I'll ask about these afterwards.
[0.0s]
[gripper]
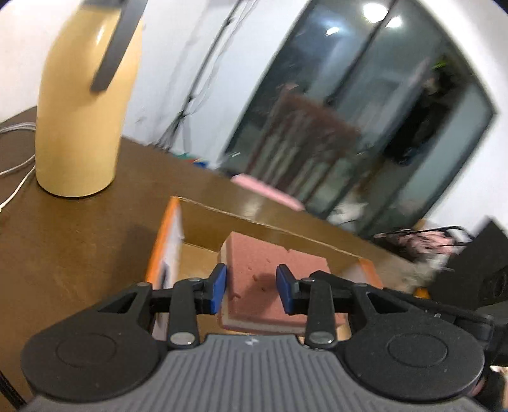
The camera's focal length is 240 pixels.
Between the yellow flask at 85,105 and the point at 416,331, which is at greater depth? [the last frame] yellow flask at 85,105
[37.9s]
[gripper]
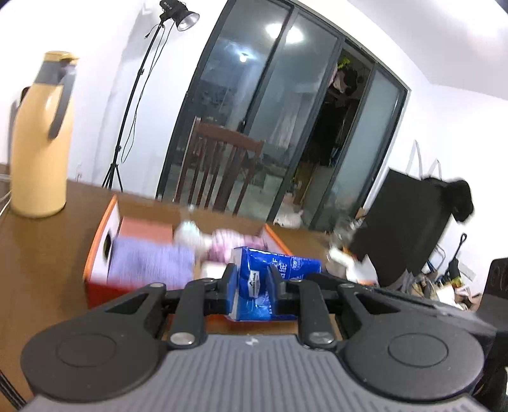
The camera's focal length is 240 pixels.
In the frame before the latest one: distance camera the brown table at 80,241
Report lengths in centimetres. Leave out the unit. 22.8
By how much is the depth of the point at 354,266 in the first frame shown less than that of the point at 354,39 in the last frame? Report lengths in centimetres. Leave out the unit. 138.7
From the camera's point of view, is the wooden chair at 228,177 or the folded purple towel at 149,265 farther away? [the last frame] wooden chair
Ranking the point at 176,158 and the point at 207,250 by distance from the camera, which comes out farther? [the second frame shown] point at 176,158
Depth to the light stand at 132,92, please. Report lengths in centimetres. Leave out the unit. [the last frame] 132.7
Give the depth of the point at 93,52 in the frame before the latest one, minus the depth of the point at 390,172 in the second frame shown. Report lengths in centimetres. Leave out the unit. -51.4
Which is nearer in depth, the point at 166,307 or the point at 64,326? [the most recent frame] point at 64,326
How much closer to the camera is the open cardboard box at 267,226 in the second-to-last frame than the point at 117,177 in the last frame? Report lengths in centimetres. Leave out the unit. 131.0
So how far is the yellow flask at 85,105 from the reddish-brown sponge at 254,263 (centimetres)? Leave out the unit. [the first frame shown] 24.1
